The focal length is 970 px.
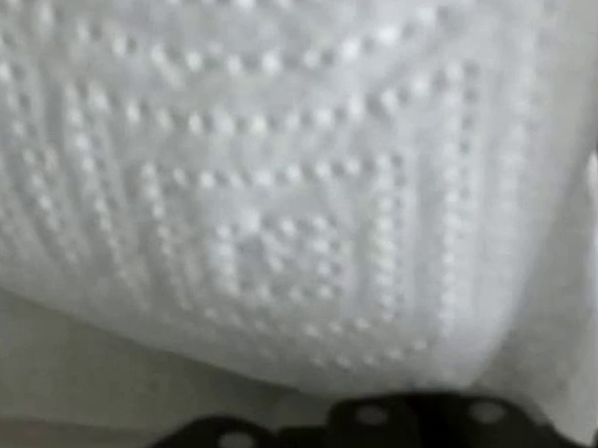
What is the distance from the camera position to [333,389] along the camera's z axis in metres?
0.143

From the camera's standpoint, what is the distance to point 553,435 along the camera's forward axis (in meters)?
0.126

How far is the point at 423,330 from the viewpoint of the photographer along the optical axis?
134mm

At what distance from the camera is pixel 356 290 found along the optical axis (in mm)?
128

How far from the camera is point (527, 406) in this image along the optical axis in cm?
15.3

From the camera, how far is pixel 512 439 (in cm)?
12.4

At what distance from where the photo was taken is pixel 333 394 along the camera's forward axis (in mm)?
144

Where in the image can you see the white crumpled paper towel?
[142, 68]
